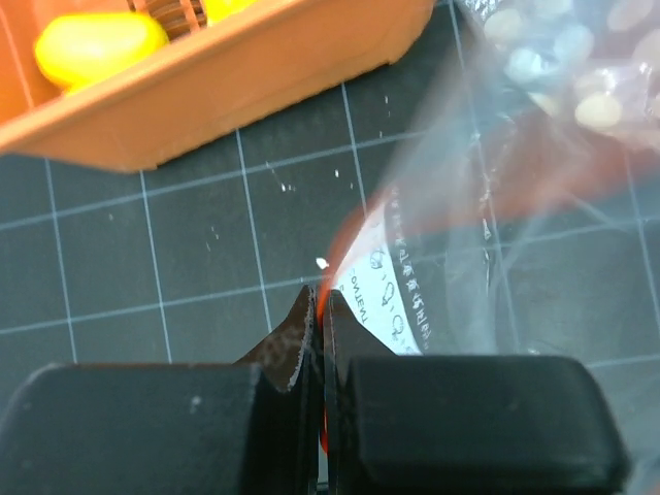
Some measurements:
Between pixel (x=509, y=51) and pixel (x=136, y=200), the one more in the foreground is pixel (x=509, y=51).
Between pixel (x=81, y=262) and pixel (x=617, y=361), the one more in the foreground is pixel (x=617, y=361).
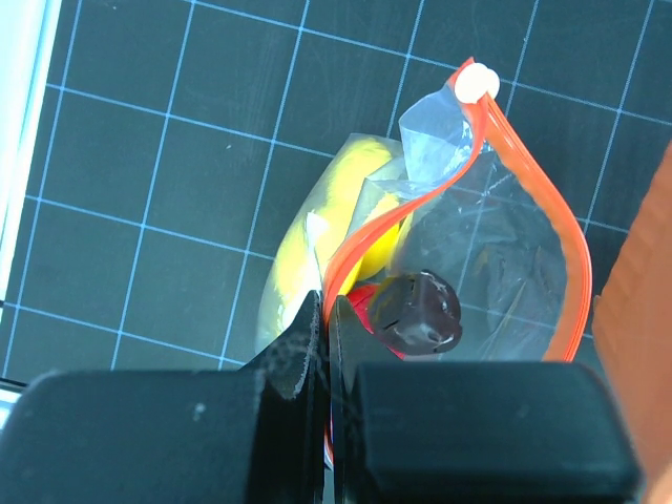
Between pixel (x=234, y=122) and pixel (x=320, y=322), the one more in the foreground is pixel (x=320, y=322).
